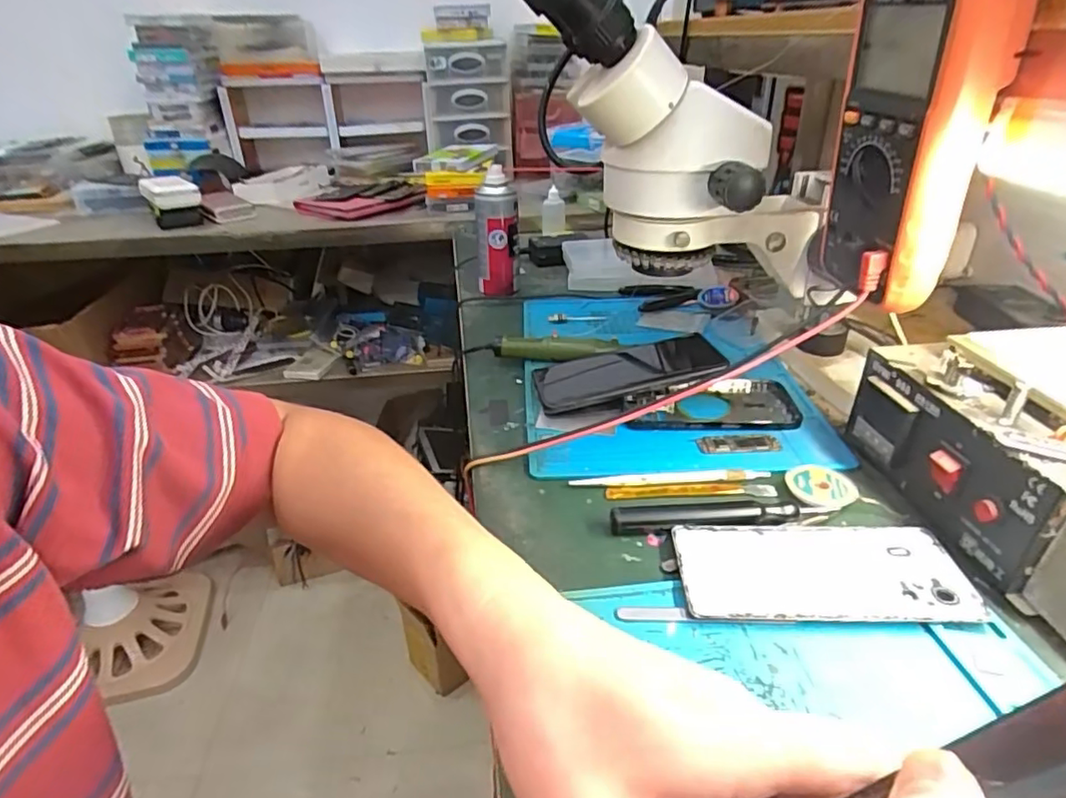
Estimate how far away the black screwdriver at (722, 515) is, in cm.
40.8
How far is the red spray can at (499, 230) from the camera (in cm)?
76.0
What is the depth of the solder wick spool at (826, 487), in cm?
43.0
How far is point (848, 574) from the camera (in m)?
0.360
